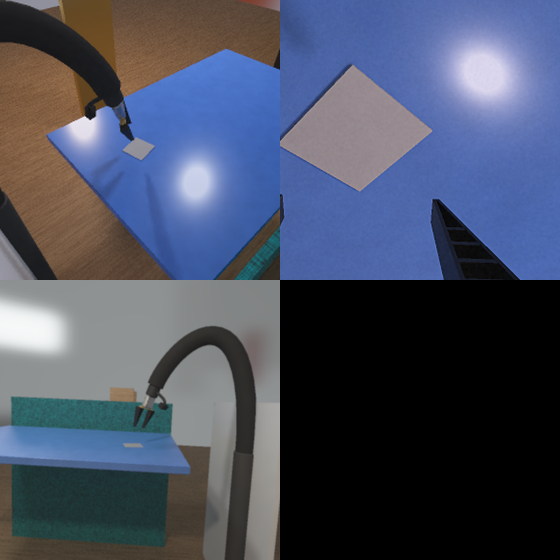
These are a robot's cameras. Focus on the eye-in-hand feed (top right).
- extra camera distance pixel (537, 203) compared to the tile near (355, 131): 4.6 in
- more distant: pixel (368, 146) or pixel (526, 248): pixel (526, 248)
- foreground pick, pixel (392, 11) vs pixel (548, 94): pixel (392, 11)
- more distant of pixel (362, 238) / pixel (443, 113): pixel (362, 238)
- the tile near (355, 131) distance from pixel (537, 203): 8.6 in
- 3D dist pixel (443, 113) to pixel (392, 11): 3.6 in
